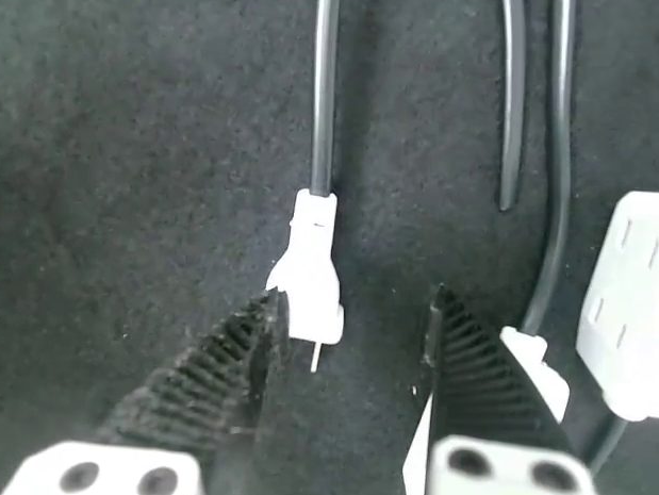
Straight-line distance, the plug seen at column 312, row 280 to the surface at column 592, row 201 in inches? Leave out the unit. 2.9
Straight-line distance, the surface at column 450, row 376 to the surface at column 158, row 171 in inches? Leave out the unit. 3.4
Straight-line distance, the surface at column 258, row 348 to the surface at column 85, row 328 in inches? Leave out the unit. 2.5
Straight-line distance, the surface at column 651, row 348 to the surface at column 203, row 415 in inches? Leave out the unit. 3.9
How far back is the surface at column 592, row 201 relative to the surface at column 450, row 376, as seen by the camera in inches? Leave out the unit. 1.1
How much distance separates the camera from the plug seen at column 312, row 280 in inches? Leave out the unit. 4.9
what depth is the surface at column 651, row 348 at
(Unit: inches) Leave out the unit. 4.4
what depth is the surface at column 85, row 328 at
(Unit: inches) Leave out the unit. 5.6
